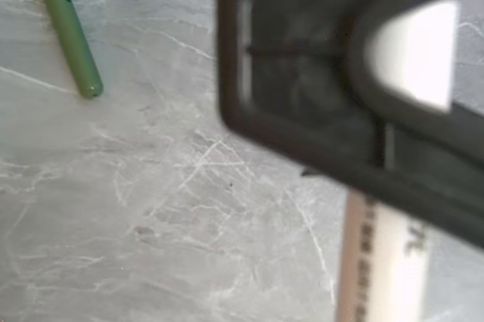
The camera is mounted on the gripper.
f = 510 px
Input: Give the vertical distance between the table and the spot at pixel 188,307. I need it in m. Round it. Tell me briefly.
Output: Its height is 0.00 m.
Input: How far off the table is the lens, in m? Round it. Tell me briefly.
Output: It's 0.23 m up.
